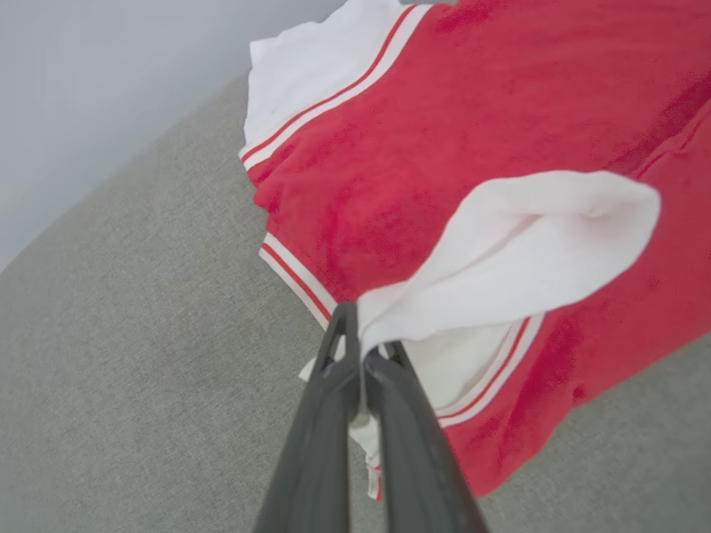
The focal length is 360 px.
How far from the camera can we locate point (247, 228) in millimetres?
256

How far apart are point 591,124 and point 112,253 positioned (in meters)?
0.344

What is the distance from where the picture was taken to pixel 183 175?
0.925 ft

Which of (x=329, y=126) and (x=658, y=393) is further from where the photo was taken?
(x=329, y=126)

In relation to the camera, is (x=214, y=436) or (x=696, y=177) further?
(x=214, y=436)

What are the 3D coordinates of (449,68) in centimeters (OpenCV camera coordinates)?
(6.2, -13.1, 23.4)

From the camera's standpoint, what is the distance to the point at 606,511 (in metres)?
0.182

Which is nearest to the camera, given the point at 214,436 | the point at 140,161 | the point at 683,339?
the point at 683,339

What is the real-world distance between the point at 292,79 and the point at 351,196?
4.21 inches

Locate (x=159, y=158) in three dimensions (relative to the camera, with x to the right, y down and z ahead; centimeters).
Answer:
(-15.9, -8.8, 29.4)

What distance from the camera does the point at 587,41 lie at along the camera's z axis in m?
0.217

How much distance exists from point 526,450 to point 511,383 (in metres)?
0.035

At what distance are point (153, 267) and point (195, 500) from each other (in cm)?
15.8

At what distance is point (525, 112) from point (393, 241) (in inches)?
4.49

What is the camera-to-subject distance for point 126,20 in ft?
1.004

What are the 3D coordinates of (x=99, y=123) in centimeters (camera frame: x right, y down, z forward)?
(-26.5, -14.8, 36.9)

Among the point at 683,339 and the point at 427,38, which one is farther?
the point at 427,38

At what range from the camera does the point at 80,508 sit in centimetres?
24.4

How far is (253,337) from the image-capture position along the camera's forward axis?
0.237 m

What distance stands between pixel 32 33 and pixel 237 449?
359 millimetres

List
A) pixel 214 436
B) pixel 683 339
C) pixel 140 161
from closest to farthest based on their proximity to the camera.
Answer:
1. pixel 683 339
2. pixel 214 436
3. pixel 140 161

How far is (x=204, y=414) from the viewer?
0.235 m

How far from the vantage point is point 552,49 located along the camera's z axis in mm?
221
